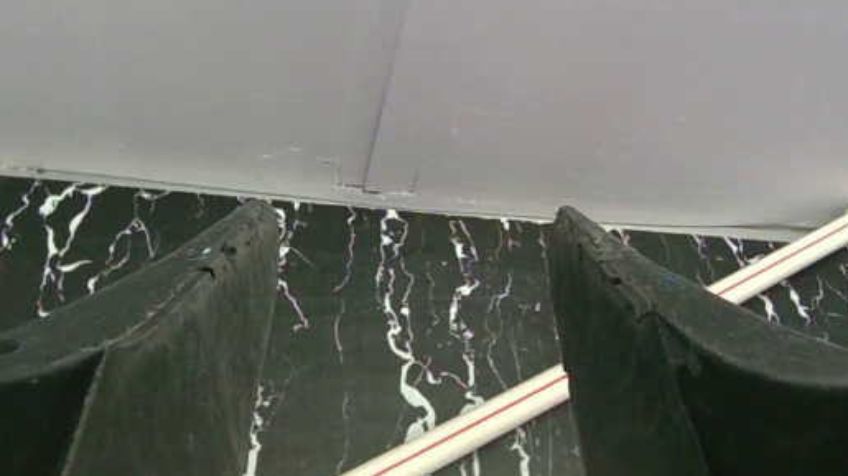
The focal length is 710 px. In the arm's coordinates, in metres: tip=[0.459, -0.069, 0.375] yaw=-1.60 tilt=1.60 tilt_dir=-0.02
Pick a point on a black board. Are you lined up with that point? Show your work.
Black board: pixel (412, 310)
Where the gripper would land if it went straight down: below the image
Offset right in the image: about 0.073 m
Offset up in the image: about 0.186 m
Image right, in the arm's axes = (cos(yaw), sin(yaw)) = (cos(-1.60), sin(-1.60)) = (-0.029, -1.000)
Image up, in the arm's axes = (-sin(yaw), cos(yaw)) = (1.000, -0.029)
Move = offset right * image right + offset up * image up = 0.073 * (-0.029, -1.000) + 0.186 * (1.000, -0.029) = (0.184, -0.078) m
Goal = tip + move = (0.459, -0.069) + (0.184, -0.078) = (0.643, -0.147) m
Length of the move = sqrt(0.184^2 + (-0.078)^2) = 0.200 m
Lined up (within 0.02 m)? 0.200 >= 0.02, so no
